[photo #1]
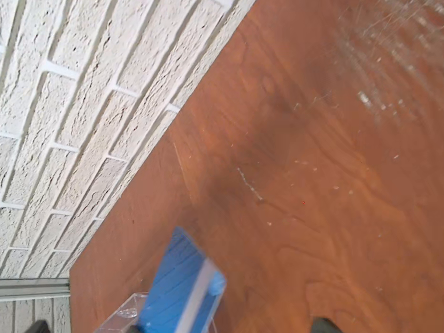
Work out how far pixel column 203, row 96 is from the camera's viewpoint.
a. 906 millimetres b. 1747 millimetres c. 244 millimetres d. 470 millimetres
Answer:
d
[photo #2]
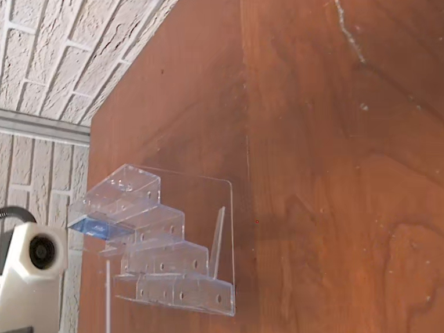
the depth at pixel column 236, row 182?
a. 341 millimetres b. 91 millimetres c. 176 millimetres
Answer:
a
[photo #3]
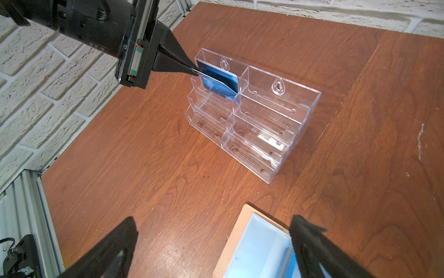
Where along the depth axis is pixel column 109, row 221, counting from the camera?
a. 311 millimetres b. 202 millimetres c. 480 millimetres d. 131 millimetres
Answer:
a
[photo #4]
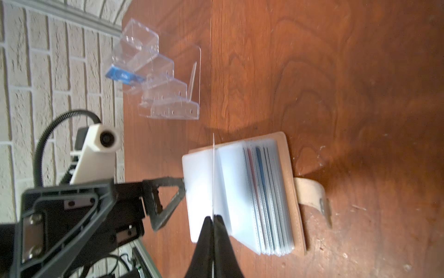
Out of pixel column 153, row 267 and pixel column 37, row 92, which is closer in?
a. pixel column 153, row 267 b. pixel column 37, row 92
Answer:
a
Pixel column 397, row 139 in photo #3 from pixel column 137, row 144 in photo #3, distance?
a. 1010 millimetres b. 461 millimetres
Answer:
b
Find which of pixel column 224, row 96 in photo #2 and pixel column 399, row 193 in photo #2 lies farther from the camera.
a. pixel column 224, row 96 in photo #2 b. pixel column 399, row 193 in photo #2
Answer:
a
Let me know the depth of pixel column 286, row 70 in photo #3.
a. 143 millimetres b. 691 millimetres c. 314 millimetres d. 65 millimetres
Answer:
c
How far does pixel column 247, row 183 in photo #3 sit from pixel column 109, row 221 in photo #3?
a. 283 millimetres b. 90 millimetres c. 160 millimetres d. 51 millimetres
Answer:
a
